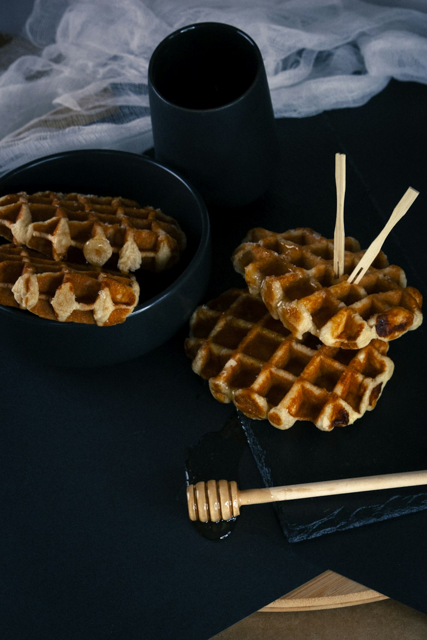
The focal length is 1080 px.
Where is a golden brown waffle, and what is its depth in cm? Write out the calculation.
Location: (281, 365)
Opposite edges: (191, 333), (375, 400)
Span in pixels = sqrt((375 - 191)**2 + (400 - 333)**2) = 196 px
True span ~ 12.0 cm
Distance = focal length * true span / span in pixels = 1080 * 12.0 / 196 = 66.1 cm
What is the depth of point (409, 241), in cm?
74.8
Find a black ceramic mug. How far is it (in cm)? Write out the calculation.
Location: (214, 112)
Opposite edges: (191, 25), (237, 205)
Span in pixels = sqrt((237 - 191)**2 + (205 - 25)**2) = 186 px
True span ~ 12.3 cm
Distance = focal length * true span / span in pixels = 1080 * 12.3 / 186 = 71.4 cm
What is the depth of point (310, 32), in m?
0.84
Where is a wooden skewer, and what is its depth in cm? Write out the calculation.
Location: (340, 213)
Opposite edges: (337, 276), (340, 153)
Span in pixels = sqrt((340 - 337)**2 + (276 - 153)**2) = 123 px
True span ~ 7.3 cm
Distance = focal length * true span / span in pixels = 1080 * 7.3 / 123 = 64.1 cm
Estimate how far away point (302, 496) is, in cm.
62.2
